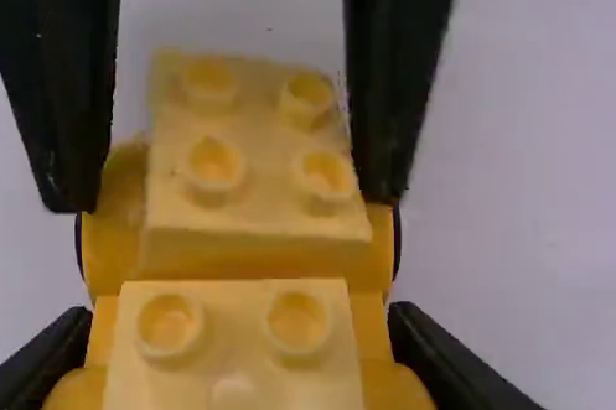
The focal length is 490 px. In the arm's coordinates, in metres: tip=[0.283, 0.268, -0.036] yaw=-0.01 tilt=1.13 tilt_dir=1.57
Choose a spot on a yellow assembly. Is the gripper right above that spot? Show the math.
Yellow assembly: pixel (233, 392)
Spot straight below the gripper: (245, 333)
Error right in the image ≈ -0.002 m
Error up in the image ≈ -0.017 m
Image right, in the arm's axes = (cos(yaw), sin(yaw)) = (cos(-0.01), sin(-0.01)) = (1.000, -0.010)
Image up, in the arm's axes = (-sin(yaw), cos(yaw)) = (0.010, 1.000)
Move = error right * image right + error up * image up = -0.002 * (1.000, -0.010) + (-0.017) * (0.010, 1.000) = (-0.002, -0.017) m
New position = tip + move = (0.283, 0.268) + (-0.002, -0.017) = (0.281, 0.251) m
Length of the move = sqrt((-0.002)^2 + (-0.017)^2) = 0.017 m
Lined up (within 0.02 m)? 0.017 < 0.02, so yes
